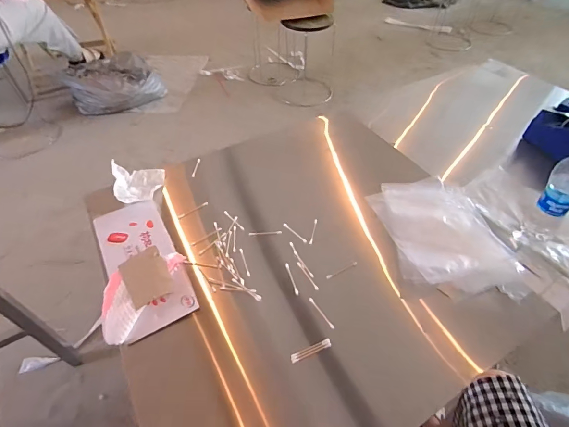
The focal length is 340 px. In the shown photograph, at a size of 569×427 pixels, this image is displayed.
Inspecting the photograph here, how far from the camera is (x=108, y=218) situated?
79.8cm

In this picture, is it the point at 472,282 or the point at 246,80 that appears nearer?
the point at 472,282

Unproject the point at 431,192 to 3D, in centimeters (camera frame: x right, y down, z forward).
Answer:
(33.7, -4.9, 76.4)

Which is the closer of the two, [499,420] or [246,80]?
[499,420]

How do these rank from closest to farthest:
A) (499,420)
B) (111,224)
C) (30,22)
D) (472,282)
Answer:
(499,420) < (472,282) < (111,224) < (30,22)

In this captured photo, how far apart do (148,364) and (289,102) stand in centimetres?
190.5

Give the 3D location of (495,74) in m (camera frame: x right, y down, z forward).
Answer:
(0.891, -0.588, 1.391)

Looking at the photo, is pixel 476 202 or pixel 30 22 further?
pixel 30 22

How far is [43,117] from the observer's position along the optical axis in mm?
2060

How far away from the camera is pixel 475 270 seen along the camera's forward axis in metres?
0.638

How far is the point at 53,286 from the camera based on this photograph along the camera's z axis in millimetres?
1318

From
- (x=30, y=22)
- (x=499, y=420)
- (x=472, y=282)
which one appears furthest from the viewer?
(x=30, y=22)

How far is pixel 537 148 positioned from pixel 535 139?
1.75 inches

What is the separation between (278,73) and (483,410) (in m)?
2.382

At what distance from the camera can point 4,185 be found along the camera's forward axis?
1.886 meters

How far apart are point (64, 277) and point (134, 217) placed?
79.5 cm

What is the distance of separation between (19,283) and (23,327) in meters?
0.526

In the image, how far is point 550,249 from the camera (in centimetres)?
72.1

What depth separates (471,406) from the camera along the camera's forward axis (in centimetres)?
50.2

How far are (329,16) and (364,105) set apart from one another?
62.0cm

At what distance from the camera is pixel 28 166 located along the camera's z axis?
1.932 m

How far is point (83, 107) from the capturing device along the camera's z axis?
83.21 inches

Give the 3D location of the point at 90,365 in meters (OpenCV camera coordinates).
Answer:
(-0.585, 0.459, 1.064)
